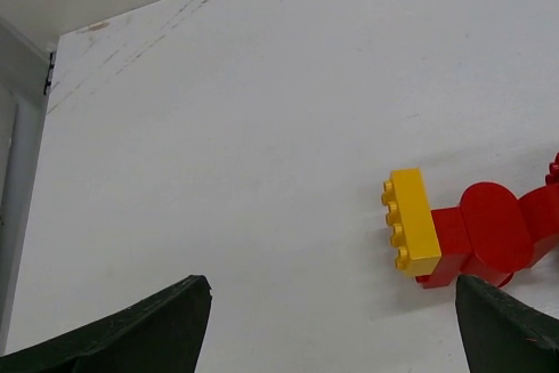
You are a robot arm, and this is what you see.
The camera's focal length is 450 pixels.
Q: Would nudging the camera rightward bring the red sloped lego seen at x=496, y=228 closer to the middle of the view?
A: Yes.
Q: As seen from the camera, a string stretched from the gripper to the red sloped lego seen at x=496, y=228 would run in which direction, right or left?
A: Right.
